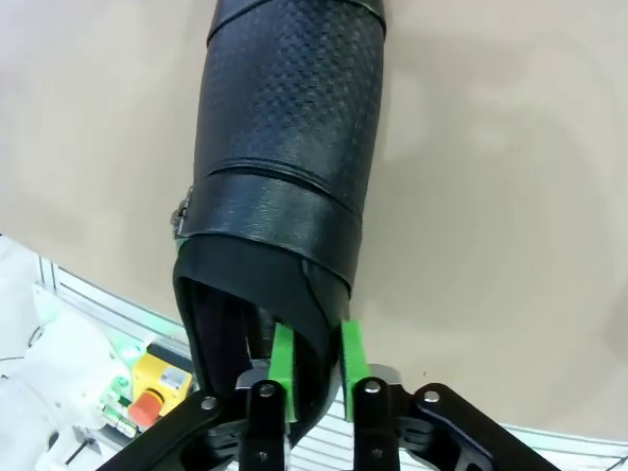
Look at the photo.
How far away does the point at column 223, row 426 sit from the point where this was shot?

Approximately 91 millimeters

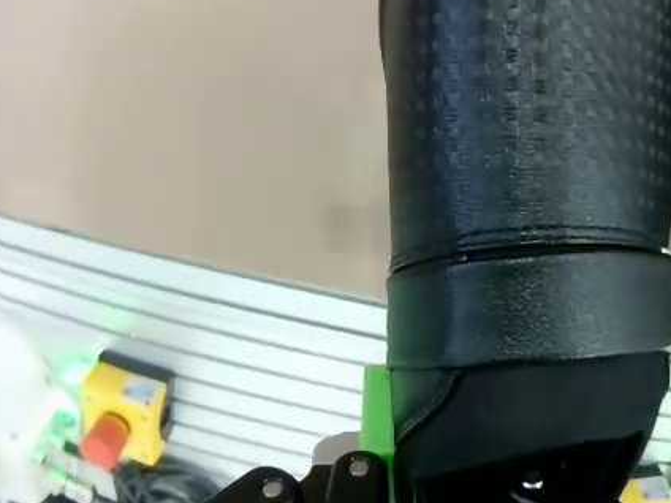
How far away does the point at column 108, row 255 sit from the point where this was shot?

Approximately 486 millimeters

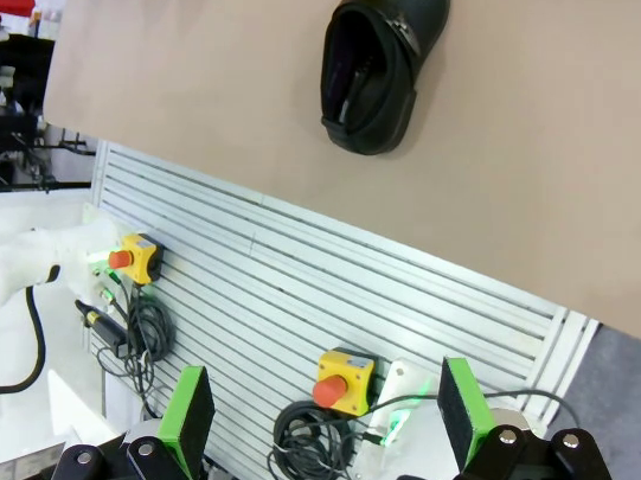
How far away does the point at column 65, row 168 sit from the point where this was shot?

Approximately 2448 millimeters

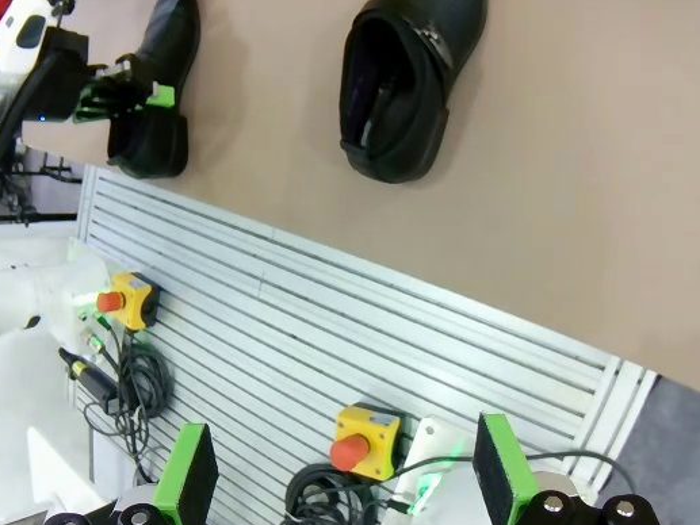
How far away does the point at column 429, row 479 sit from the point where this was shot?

Approximately 571 millimeters

